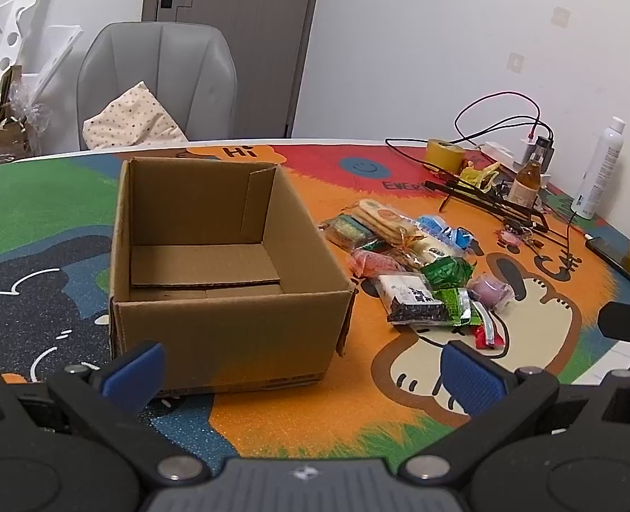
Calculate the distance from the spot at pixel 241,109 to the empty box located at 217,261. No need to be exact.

1970 mm

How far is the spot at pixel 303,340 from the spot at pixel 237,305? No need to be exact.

60 mm

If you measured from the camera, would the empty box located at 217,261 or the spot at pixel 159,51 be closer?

the empty box located at 217,261

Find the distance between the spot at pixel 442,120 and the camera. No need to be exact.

1341 mm

